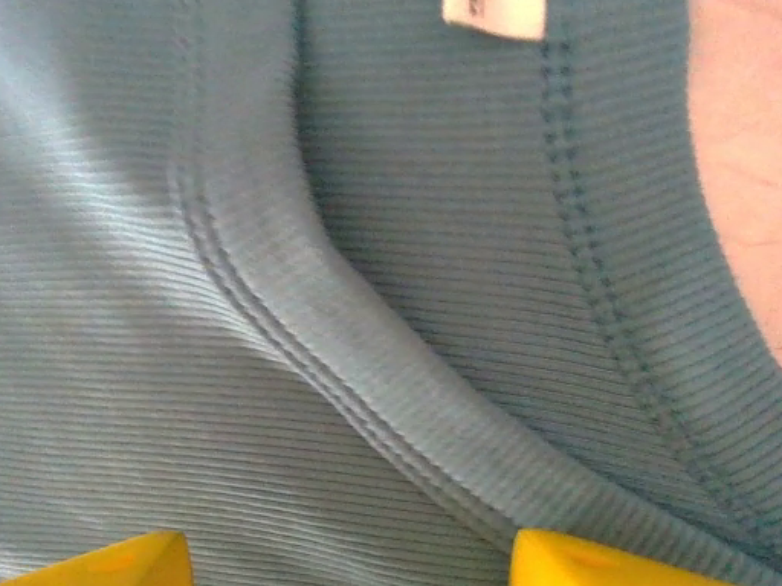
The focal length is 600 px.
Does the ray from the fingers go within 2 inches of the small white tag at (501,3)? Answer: No
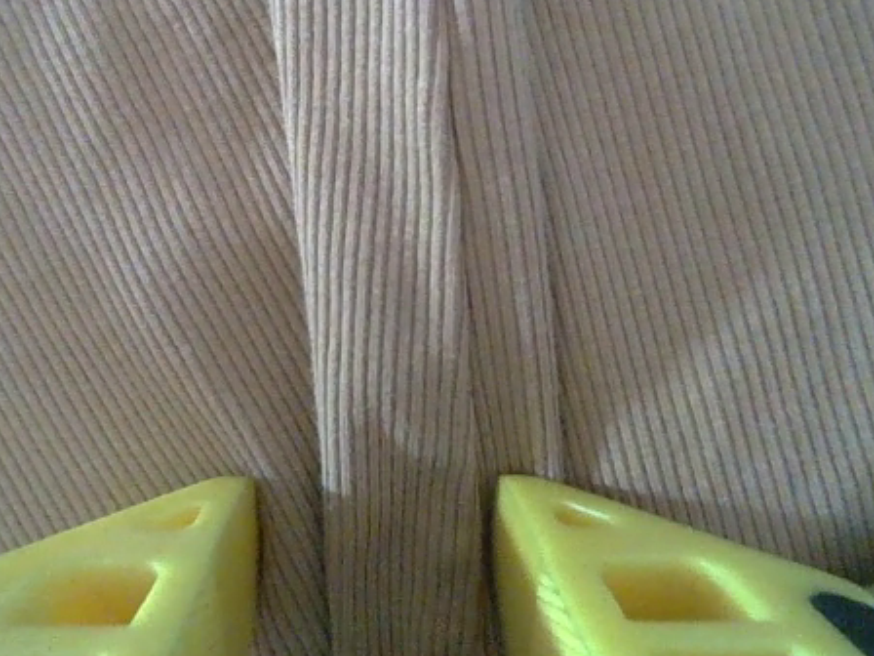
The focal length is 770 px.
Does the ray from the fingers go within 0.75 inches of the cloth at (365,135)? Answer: No
